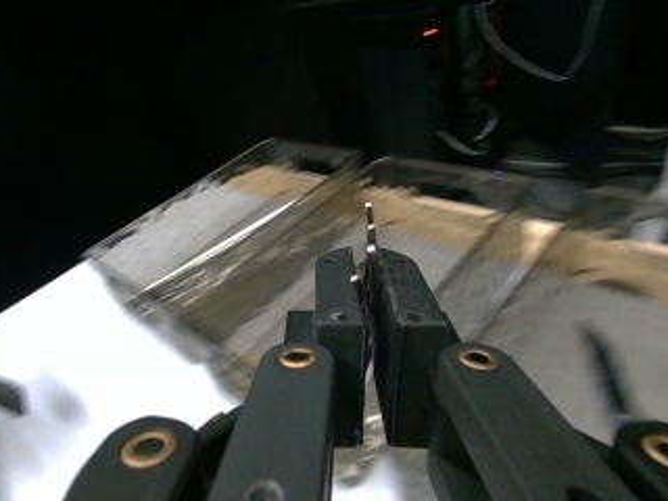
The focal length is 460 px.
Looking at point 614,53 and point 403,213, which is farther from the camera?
point 614,53

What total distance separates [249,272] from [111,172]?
2.495 feet

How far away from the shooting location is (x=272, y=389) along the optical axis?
6.1 cm

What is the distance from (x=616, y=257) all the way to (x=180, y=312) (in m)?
0.39

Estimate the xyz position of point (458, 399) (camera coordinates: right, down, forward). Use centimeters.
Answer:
(1.7, 2.1, 6.4)

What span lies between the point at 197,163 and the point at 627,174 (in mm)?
1415

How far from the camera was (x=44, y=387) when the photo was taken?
408 mm

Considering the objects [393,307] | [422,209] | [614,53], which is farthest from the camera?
[614,53]

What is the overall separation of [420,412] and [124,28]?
1.18 m

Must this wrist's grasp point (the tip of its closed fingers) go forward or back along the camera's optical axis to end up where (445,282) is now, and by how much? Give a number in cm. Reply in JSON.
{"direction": "forward", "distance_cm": 18.4}

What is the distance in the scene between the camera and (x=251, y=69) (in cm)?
131.3

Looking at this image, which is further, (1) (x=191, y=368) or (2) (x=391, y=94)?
(2) (x=391, y=94)

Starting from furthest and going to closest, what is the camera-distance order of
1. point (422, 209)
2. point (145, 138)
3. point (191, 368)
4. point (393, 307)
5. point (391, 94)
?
point (391, 94), point (145, 138), point (422, 209), point (191, 368), point (393, 307)

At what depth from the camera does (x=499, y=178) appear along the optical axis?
0.39 m

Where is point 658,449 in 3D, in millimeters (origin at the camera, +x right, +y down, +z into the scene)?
(39, 24, 55)

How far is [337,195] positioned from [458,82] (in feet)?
4.47

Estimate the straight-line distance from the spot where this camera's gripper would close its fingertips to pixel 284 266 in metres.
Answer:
0.36

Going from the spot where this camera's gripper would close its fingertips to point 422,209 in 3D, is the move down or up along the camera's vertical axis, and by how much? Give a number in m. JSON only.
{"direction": "up", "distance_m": 0.048}

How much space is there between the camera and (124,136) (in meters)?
1.06

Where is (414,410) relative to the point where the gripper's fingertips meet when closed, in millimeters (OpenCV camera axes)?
(10, 21, -34)

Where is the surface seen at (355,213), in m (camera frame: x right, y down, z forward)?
(0.023, -0.038, 0.479)

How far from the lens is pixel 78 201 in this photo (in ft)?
3.33

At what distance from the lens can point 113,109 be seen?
1.03 metres

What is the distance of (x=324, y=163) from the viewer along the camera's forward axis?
534 millimetres

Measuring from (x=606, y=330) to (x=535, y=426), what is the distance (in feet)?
1.06

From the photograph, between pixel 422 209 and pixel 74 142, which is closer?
pixel 422 209

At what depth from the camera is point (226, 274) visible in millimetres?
478
